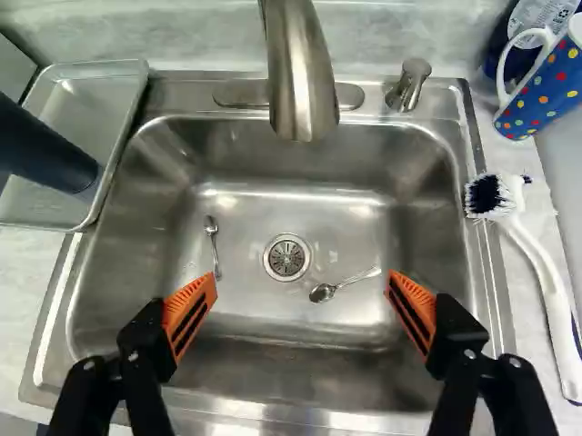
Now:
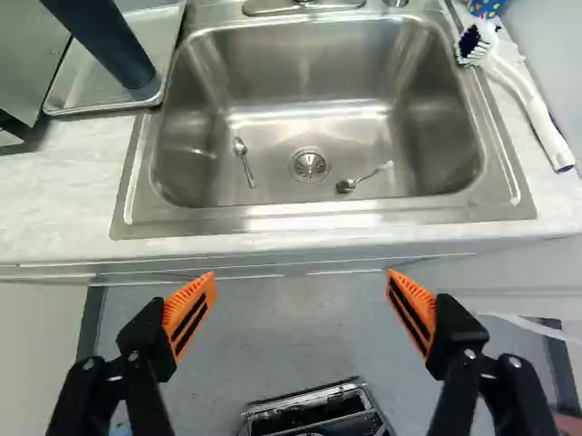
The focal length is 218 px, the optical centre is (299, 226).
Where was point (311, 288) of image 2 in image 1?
hidden
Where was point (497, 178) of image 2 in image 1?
hidden
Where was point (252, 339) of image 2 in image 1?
hidden
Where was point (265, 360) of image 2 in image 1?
hidden
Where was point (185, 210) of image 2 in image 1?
hidden
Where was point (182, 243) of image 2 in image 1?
hidden
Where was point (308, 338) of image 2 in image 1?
hidden
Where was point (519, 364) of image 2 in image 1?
on the gripper
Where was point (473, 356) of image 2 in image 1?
on the gripper
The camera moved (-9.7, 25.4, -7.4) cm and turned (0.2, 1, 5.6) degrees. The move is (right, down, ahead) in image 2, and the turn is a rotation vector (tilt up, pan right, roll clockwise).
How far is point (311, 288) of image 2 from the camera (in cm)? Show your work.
In image 1: hidden, so can't triangulate
Depth by eye ≈ 114.9 cm
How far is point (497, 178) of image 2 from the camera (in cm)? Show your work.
In image 1: hidden, so can't triangulate
Depth by eye ≈ 32.0 cm
